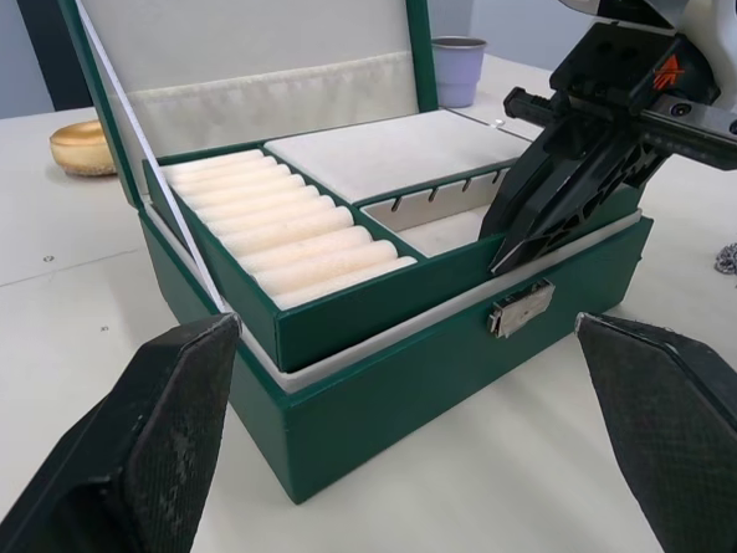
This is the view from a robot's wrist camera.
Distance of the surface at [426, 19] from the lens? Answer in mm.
357 millimeters, roughly.
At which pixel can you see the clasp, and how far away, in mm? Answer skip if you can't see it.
[521, 310], 206 millimeters
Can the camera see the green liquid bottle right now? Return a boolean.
False
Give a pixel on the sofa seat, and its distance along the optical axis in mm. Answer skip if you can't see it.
skip
